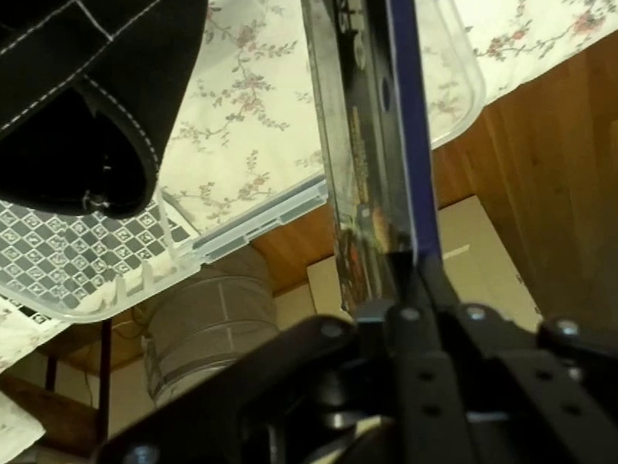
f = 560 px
Query: how far away is the spot at (557, 316) from the camera in this shot
Answer in metres. A rough figure will do. Digits only.
Result: 3.1
Query: depth of the spot at (560, 203)
Answer in metres. A rough figure will do. Digits only.
Result: 2.3
Query: How far back from the lens is the spot at (269, 67) in metres? A rough figure will do. Digits only.
Result: 0.6
